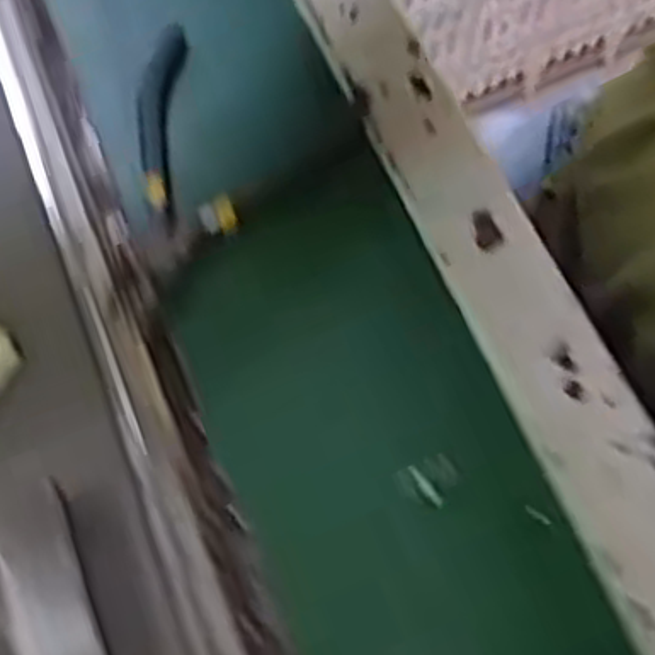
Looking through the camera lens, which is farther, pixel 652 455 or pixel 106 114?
pixel 106 114

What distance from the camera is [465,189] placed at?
0.428 meters

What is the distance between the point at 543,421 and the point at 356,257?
94 mm

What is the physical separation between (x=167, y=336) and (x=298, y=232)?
6.5 centimetres

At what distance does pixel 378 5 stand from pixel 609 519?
223mm

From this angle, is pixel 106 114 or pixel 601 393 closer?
pixel 601 393

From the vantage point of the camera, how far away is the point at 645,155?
43.2 centimetres

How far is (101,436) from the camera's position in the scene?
0.369 m

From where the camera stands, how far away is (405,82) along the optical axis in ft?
1.467

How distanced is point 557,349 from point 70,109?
0.215m

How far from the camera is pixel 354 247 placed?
1.433 ft

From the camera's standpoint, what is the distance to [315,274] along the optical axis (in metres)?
0.434

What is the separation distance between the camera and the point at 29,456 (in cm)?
35.8

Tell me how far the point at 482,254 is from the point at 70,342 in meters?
0.153

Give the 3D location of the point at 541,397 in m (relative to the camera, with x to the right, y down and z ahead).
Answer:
(0.073, 0.023, 0.398)

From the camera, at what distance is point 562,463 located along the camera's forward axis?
15.34 inches

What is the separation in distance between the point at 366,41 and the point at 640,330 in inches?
6.10

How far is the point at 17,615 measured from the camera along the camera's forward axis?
1.017 ft

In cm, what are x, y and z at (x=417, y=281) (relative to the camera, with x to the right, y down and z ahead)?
(3.5, -1.9, 44.1)

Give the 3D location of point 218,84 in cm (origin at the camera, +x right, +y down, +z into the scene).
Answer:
(-4.4, -9.8, 43.9)

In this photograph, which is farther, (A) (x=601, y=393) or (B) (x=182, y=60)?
(B) (x=182, y=60)
